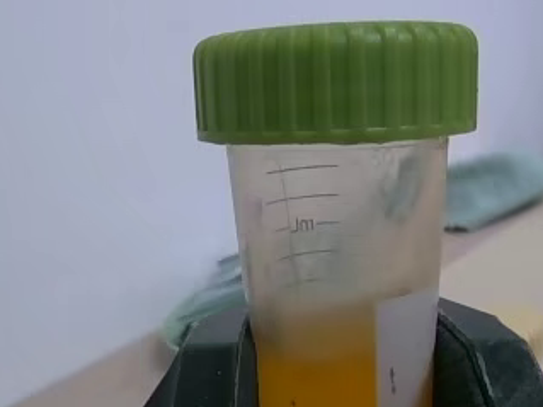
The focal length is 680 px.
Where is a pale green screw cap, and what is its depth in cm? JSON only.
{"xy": [337, 82], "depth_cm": 6.6}
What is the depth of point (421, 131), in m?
0.069
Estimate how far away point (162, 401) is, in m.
0.074
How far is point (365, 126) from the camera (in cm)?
6.8
